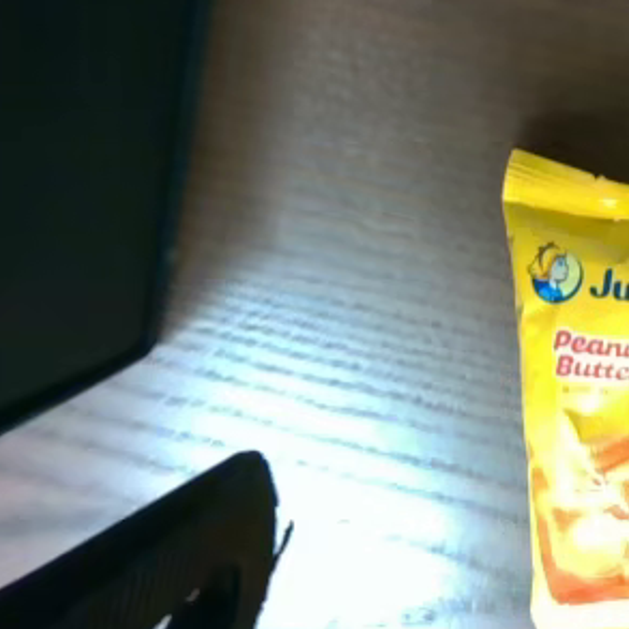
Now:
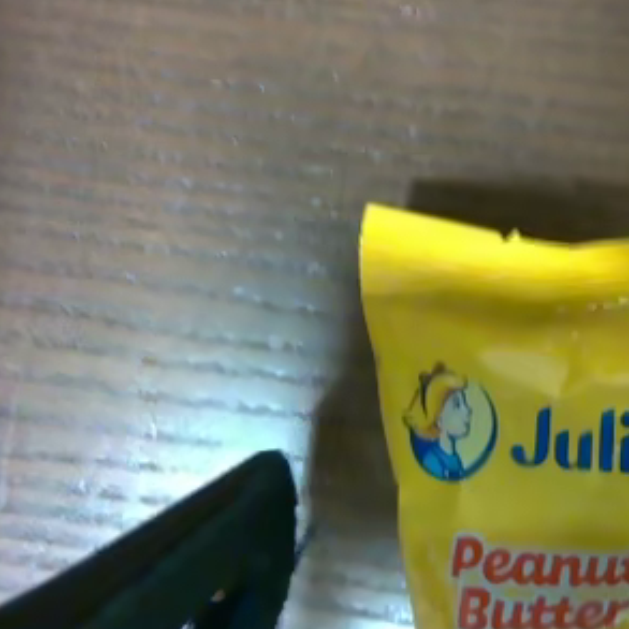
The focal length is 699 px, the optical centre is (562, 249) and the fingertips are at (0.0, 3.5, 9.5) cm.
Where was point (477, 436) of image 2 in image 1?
[571, 280]
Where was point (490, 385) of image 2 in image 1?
[579, 254]
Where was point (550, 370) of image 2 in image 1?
[613, 249]
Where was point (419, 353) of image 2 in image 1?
[539, 235]
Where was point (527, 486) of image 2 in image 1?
[596, 306]
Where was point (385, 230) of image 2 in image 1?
[524, 167]
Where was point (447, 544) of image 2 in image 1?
[551, 333]
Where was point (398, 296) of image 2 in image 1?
[528, 203]
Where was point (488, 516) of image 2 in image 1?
[575, 320]
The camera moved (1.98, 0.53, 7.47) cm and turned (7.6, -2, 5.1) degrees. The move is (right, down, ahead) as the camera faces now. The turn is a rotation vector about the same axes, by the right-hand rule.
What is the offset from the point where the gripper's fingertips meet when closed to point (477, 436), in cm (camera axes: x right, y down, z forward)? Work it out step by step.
Match in image 1: (571, 280)
Lens distortion: small
Without the rotation = (571, 280) rotated by (-7.6, 2, -5.1) degrees = (603, 372)
Parallax in x = 603 - 477 = 126 px
Pixels from centre = 603 - 562 = 41 px
Depth = (focal length * move right - pixels from centre * move ahead) / parallax = (699 * 1.98 - 41 * 7.47) / 126 = (1384.02 - 306.27) / 126 = 1077.75 / 126 = 8.6 cm
Right of the camera = (x - centre x) * depth / focal length = (477 - 562) * 8.6 / 699 = -1.0 cm
Down from the camera = (y - centre y) * depth / focal length = (436 - 249) * 8.6 / 699 = 2.3 cm
From the fingertips = (right, down, depth) - fingertips = (-1.0, 2.3, 8.6) - (0.0, 3.5, 9.5) = (-1.0, -1.2, -0.9) cm
If I closed now, would that point be between the fingertips? maybe
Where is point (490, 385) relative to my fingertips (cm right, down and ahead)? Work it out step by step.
Match in image 1: (579, 254)
Lens distortion: small
Without the rotation = (579, 254) rotated by (-7.6, 2, -5.1) degrees = (608, 345)
Parallax in x = 608 - 490 = 118 px
Pixels from centre = 608 - 562 = 46 px
Depth = (focal length * move right - pixels from centre * move ahead) / parallax = (699 * 1.98 - 46 * 7.47) / 118 = (1384.02 - 343.62) / 118 = 1040.4 / 118 = 8.8 cm
Right of the camera = (x - centre x) * depth / focal length = (490 - 562) * 8.8 / 699 = -0.9 cm
Down from the camera = (y - centre y) * depth / focal length = (385 - 249) * 8.8 / 699 = 1.7 cm
From the fingertips = (right, down, depth) - fingertips = (-0.9, 1.7, 8.8) - (0.0, 3.5, 9.5) = (-0.9, -1.8, -0.7) cm
If I closed now, would that point be between the fingertips? no
